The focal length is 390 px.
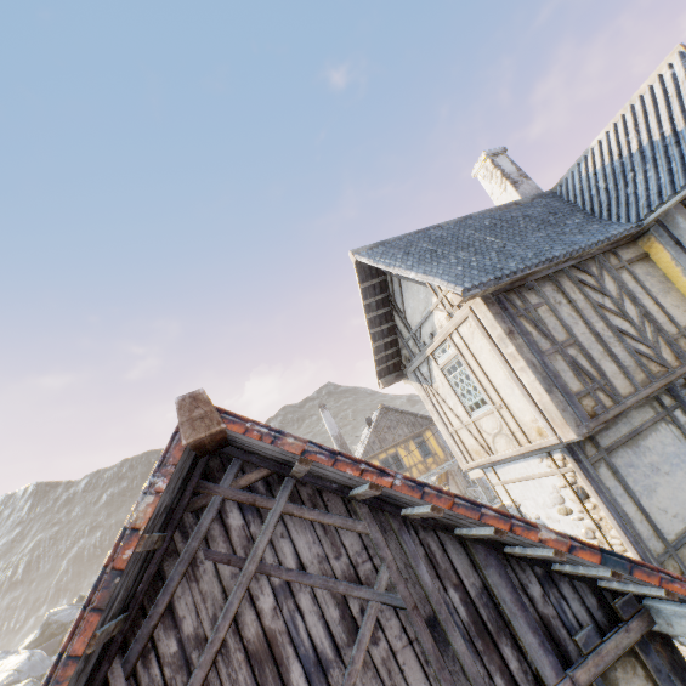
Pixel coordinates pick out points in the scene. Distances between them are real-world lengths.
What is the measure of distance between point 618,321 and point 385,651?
7898mm

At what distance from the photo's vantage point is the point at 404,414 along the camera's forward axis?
29.7m

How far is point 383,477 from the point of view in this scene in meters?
2.62

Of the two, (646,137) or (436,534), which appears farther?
(646,137)

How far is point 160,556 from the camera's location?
2671mm

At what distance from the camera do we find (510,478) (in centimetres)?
892

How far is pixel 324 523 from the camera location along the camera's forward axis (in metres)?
3.02

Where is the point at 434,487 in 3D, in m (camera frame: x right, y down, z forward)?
(0.63, 1.01, 2.70)

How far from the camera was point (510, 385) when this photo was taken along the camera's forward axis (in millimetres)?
7718

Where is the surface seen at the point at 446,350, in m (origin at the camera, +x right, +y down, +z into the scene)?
(2.38, 0.19, 9.16)

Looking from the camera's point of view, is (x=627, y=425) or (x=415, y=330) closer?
(x=627, y=425)

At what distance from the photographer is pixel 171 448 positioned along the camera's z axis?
2.42 metres

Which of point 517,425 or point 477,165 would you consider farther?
point 477,165

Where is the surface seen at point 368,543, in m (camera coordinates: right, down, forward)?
(0.20, 1.60, 3.04)

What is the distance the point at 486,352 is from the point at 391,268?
2722 millimetres

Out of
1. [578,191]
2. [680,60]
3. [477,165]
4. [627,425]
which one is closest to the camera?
[627,425]

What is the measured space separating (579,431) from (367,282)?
5.83 m

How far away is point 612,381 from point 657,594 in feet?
17.9

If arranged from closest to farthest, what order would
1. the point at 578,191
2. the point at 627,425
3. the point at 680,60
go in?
the point at 627,425
the point at 680,60
the point at 578,191

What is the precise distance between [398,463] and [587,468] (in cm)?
2242

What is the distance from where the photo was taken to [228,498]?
2.94m

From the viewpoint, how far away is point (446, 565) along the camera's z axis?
309 centimetres

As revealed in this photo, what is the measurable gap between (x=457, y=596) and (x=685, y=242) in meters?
9.30
